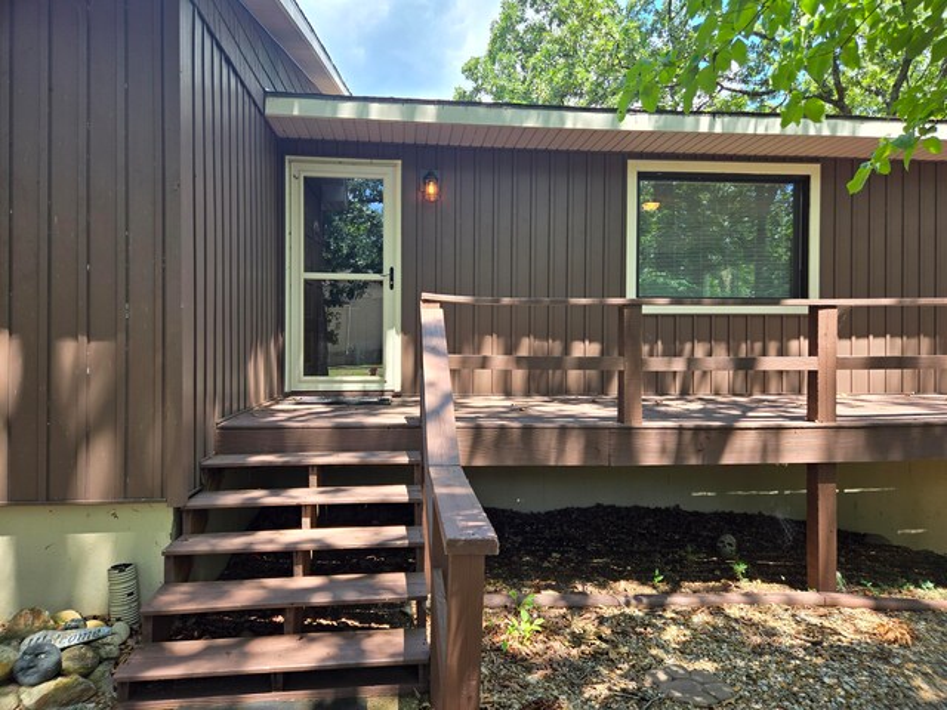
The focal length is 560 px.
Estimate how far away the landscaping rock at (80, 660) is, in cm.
236.3
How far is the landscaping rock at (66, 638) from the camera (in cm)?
243.2
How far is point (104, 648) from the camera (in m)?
2.461
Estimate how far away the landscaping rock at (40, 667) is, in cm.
229.1
